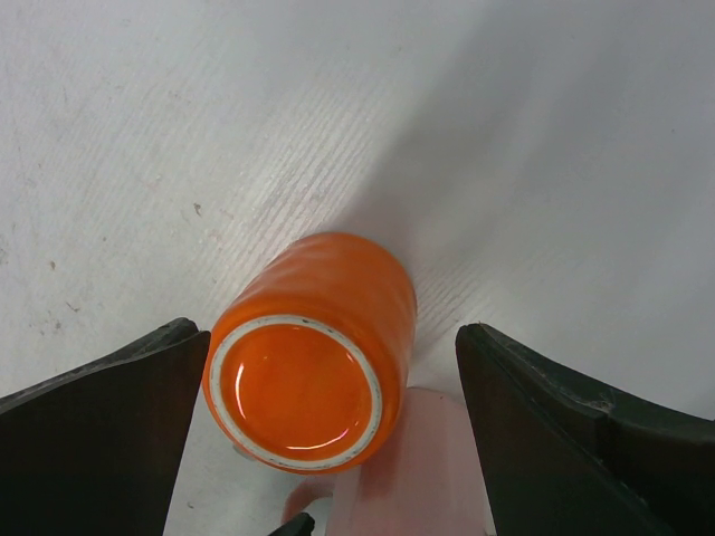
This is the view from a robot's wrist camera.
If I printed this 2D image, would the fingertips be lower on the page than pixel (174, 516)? No.
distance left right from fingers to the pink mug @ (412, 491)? Something like 4 centimeters to the right.
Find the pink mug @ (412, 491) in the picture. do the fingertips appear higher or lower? The fingertips are higher in the picture.
